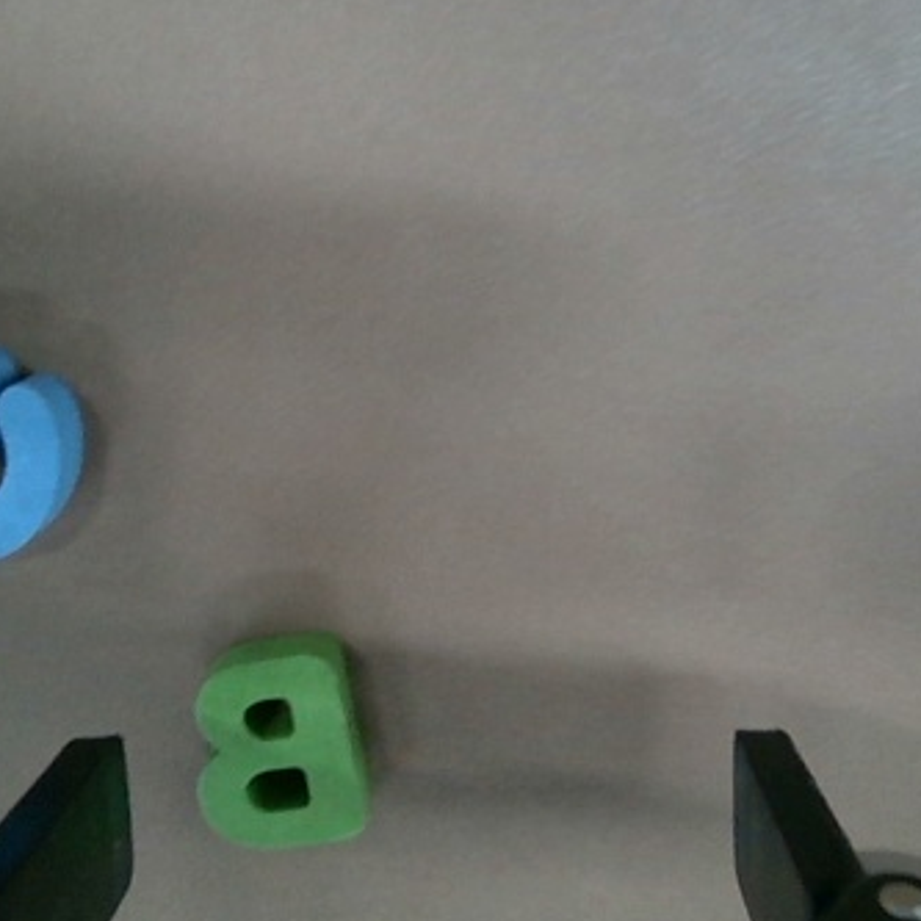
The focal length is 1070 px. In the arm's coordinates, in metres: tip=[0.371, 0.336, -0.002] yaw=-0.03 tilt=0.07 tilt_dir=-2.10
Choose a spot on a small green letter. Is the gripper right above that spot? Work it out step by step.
Small green letter: at (283, 781)
Spot straight below the gripper: (433, 739)
Error right in the image ≈ -0.024 m
Error up in the image ≈ -0.006 m
Image right, in the arm's axes = (cos(yaw), sin(yaw)) = (cos(-0.03), sin(-0.03)) = (1.000, -0.030)
Image up, in the arm's axes = (-sin(yaw), cos(yaw)) = (0.030, 1.000)
Move = error right × image right + error up × image up = -0.024 × (1.000, -0.030) + (-0.006) × (0.030, 1.000) = (-0.024, -0.005) m
Target = tip + move = (0.371, 0.336) + (-0.024, -0.005) = (0.347, 0.331) m
Length of the move = √((-0.024)² + (-0.005)²) = 0.025 m
Lined up (within 0.02 m)? 0.025 ≥ 0.02, so no
